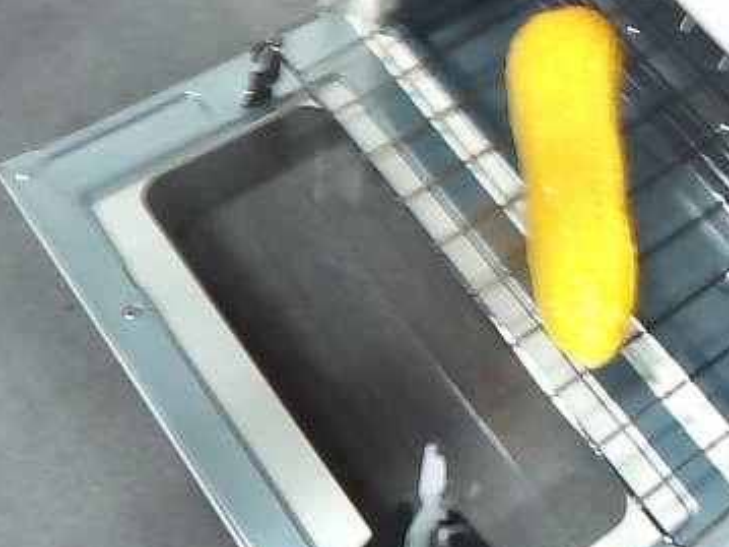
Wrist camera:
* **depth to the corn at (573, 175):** 305 mm.
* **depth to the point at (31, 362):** 385 mm.
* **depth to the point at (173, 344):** 347 mm.
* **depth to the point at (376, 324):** 399 mm.
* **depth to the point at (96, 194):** 375 mm.
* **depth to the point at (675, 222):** 402 mm.
